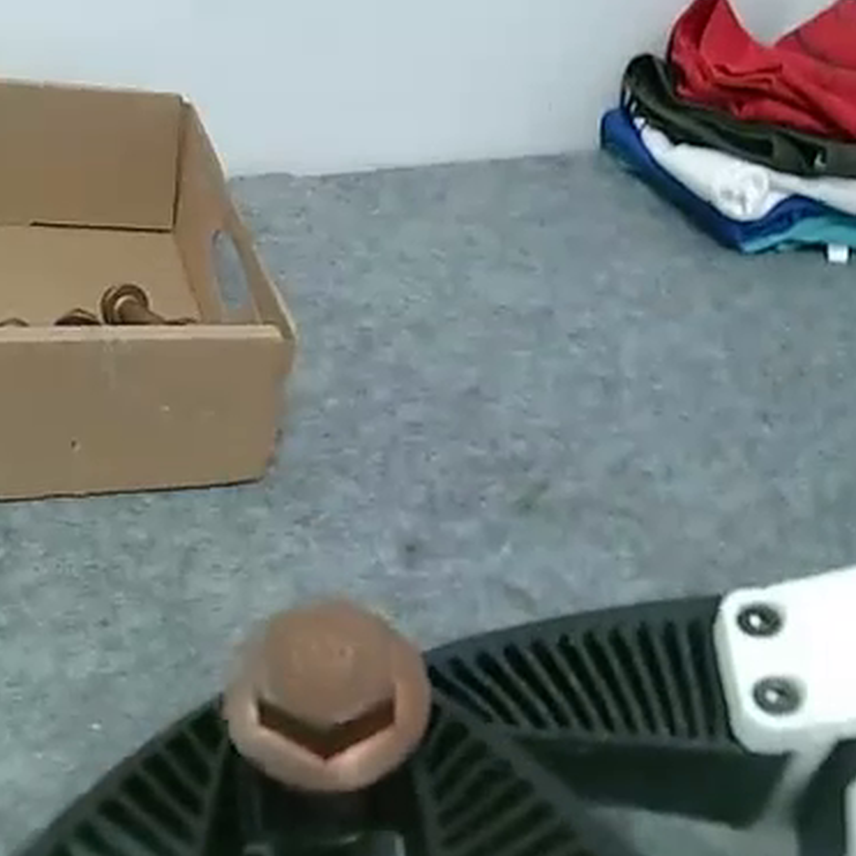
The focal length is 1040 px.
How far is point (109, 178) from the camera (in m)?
0.47
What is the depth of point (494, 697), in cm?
12.9
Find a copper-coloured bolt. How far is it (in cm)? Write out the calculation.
Location: (326, 702)
Endpoints: (287, 783), (372, 614)
Size in the image = sqrt((372 - 287)^2 + (783 - 614)^2) = 189 px
Real size ≈ 1.9 cm
Depth = focal length * real size / size in the image = 1040 * 1.9 / 189 = 10.5 cm
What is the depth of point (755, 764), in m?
0.12
